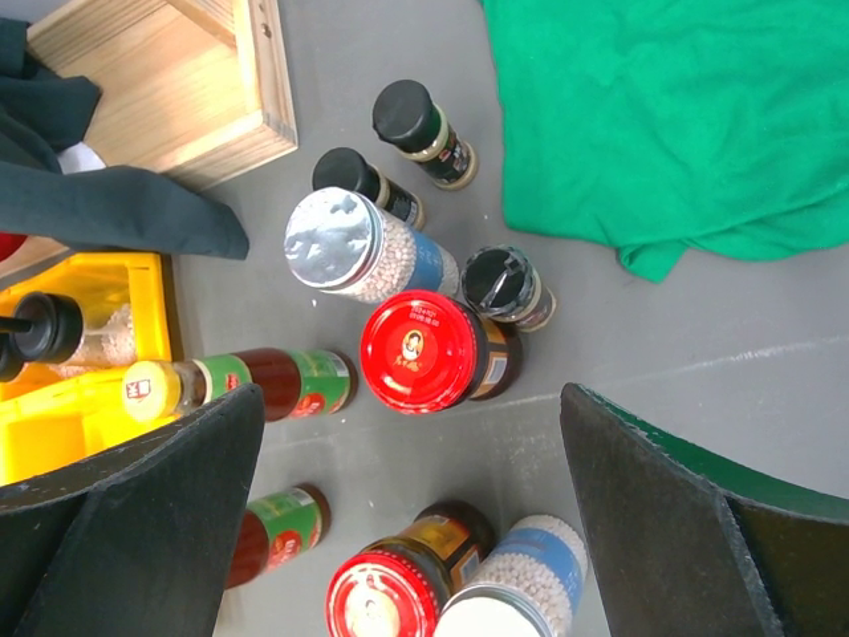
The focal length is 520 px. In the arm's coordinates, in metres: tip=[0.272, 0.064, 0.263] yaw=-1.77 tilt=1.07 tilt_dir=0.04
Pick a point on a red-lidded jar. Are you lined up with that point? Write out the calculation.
Red-lidded jar: at (425, 352)
Spot straight below the gripper: (552, 396)
Gap right in the picture ≈ -0.043 m
Gap up in the picture ≈ 0.023 m
Picture right, in the arm's axes = (cos(yaw), sin(yaw)) = (cos(-1.77), sin(-1.77)) = (-0.198, -0.980)
Picture up, in the arm's axes = (-sin(yaw), cos(yaw)) = (0.980, -0.198)
Move = gap right · picture right + gap up · picture up = -0.043 · (-0.198, -0.980) + 0.023 · (0.980, -0.198) = (0.031, 0.038) m
New position = tip + move = (0.272, 0.064) + (0.031, 0.038) = (0.303, 0.102) m
Distance to move = √(0.031² + 0.038²) = 0.049 m
Lined up (within 0.02 m)? 0.049 ≥ 0.02, so no
